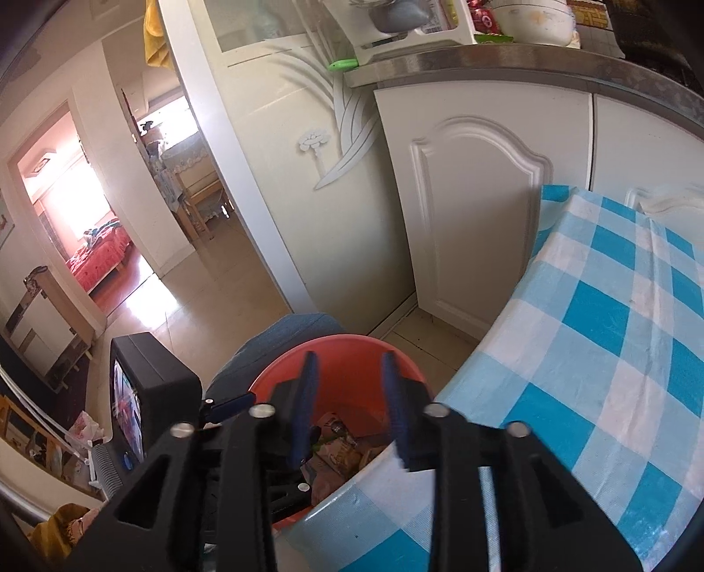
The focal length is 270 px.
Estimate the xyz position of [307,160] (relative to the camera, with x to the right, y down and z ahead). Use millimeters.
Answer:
(-95, -269, 506)

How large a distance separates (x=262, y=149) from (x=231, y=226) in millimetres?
1991

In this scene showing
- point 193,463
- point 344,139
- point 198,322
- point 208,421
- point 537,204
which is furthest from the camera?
point 198,322

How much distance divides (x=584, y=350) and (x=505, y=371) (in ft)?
0.208

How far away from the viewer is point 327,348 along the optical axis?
312 millimetres

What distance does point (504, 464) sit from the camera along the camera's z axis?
59 mm

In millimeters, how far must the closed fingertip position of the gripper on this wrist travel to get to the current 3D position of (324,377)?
230

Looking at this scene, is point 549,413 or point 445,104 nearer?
point 549,413

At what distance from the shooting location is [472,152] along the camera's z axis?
0.375 metres

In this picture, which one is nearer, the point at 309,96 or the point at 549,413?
the point at 549,413

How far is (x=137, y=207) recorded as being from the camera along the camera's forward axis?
5.235 feet

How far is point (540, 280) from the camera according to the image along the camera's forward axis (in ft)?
0.595

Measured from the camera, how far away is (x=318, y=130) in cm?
48.8

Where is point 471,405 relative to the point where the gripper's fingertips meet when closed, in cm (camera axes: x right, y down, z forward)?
(6.6, 2.9, 0.6)

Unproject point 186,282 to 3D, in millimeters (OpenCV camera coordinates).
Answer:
(-1218, -63, 1702)

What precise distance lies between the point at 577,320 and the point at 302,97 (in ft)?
1.852

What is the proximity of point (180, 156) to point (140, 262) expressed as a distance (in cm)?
169.1

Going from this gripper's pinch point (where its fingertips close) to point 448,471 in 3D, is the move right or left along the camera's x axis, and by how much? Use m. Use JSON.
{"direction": "right", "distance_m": 0.022}

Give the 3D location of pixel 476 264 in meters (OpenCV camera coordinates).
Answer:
(0.259, -0.057, 0.533)

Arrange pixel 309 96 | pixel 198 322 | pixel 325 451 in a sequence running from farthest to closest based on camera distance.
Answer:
pixel 198 322
pixel 309 96
pixel 325 451

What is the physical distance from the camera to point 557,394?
0.119 metres

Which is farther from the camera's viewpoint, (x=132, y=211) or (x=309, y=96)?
(x=132, y=211)

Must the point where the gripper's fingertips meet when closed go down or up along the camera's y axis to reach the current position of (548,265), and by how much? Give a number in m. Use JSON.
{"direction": "up", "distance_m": 0.058}

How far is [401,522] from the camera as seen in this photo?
0.099 meters

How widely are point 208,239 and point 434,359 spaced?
2199 mm

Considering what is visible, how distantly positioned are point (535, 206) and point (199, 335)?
4.738 ft

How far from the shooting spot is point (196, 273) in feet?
5.745
